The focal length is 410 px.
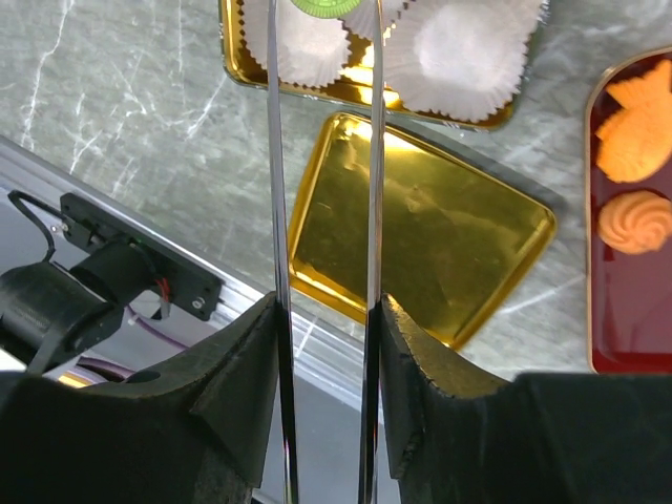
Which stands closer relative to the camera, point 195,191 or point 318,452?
point 195,191

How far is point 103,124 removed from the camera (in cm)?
37.8

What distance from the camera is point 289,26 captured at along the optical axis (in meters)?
0.260

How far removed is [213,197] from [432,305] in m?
0.219

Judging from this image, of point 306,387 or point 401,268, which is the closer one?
point 401,268

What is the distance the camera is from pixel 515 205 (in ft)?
0.926

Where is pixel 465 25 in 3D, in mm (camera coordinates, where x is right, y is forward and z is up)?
(65, 219, 120)

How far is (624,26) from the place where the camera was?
0.214 meters

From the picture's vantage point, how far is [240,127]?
32.8 cm

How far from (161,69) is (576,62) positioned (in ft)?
0.968

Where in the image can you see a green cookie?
(326, 6)

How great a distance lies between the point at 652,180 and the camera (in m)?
0.243

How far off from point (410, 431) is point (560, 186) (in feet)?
0.814

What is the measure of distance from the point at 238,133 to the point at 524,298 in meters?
0.262

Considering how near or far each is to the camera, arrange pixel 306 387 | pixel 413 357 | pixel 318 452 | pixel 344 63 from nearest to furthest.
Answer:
pixel 413 357
pixel 344 63
pixel 306 387
pixel 318 452

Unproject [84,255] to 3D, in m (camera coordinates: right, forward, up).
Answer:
(-0.307, 0.485, -0.007)

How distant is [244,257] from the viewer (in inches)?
16.02

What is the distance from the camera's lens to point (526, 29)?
20.7 cm
